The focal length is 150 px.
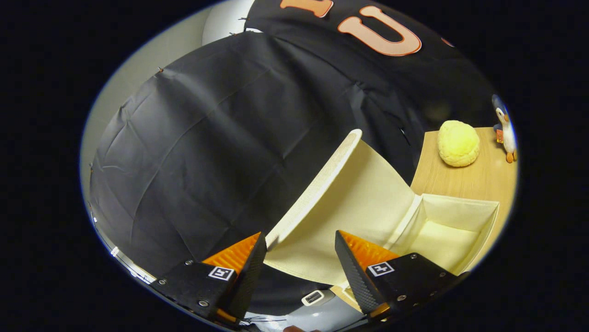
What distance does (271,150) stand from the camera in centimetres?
56.5

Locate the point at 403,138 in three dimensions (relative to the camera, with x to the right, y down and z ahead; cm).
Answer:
(63.0, -23.4, 73.0)

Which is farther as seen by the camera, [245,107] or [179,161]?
[245,107]

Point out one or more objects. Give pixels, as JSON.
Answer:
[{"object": "raised lid", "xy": [349, 203]}, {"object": "small penguin toy", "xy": [505, 129]}, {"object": "storage box", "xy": [460, 205]}, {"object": "yellow plush ball", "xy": [458, 143]}, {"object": "wooden table", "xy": [478, 180]}]

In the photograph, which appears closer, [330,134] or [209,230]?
[209,230]

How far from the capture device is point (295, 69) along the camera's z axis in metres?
0.615

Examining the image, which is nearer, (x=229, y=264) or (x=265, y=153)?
(x=229, y=264)

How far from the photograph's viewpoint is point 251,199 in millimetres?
534

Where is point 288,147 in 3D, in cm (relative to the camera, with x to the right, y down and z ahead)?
(-4.2, -11.2, 58.5)

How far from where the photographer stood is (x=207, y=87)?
1.639 feet

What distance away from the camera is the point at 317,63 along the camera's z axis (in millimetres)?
610

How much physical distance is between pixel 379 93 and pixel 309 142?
1.718ft

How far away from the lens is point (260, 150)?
55.2cm

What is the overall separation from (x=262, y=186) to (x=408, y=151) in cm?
87.1

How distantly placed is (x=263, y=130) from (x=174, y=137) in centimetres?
39.8

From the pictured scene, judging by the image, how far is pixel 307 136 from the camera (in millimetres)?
612

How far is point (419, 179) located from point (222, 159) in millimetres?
706

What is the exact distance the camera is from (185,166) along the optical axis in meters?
0.467
